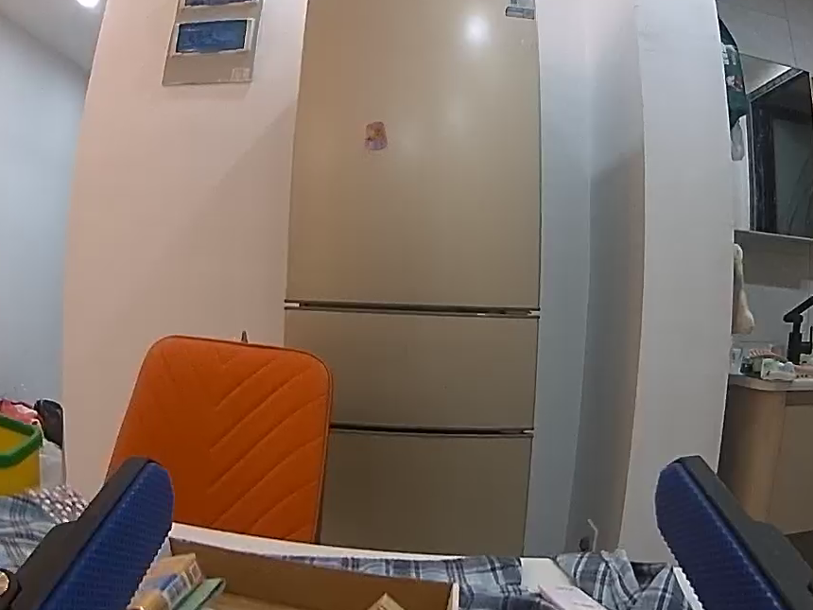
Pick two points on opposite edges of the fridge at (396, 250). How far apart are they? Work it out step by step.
Physical span ≈ 51.7 cm
Edge pixels: (289, 246), (539, 257)
Span in pixels = √((539 - 289)² + (257 - 246)²) = 250 px
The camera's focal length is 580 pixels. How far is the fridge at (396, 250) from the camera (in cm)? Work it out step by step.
Distance from the camera = focal length × physical span / span in pixels = 580 × 51.7 / 250 = 119.9 cm
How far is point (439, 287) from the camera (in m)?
1.18
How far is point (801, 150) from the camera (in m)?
1.61
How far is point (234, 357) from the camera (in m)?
0.79
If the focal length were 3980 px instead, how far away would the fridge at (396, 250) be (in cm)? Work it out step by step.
Distance from the camera = focal length × physical span / span in pixels = 3980 × 51.7 / 250 = 823.1 cm
